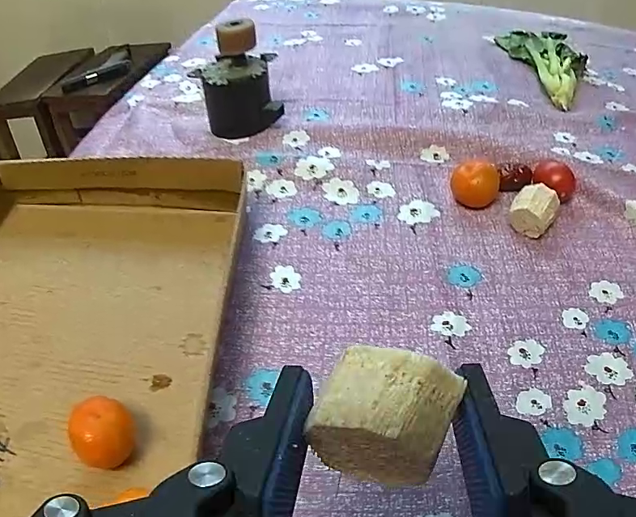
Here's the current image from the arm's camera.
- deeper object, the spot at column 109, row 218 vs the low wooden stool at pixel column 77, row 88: low wooden stool at pixel column 77, row 88
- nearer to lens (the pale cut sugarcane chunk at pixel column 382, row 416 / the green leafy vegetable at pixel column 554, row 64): pale cut sugarcane chunk
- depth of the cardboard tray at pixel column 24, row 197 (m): 0.335
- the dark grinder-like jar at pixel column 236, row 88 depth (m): 0.380
